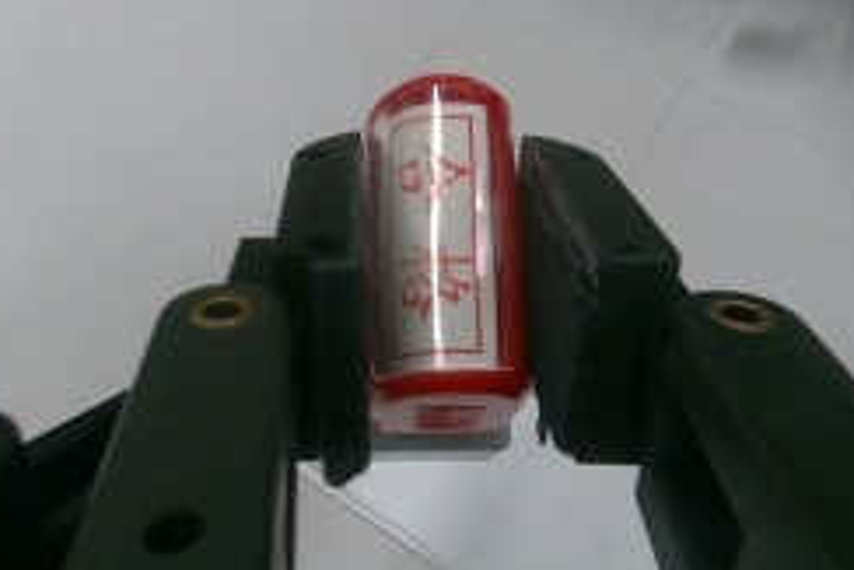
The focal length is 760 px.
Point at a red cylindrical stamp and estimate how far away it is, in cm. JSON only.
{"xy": [446, 344], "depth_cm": 10.0}
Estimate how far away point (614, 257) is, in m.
0.082
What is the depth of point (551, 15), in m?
0.322
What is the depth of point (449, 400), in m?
0.102
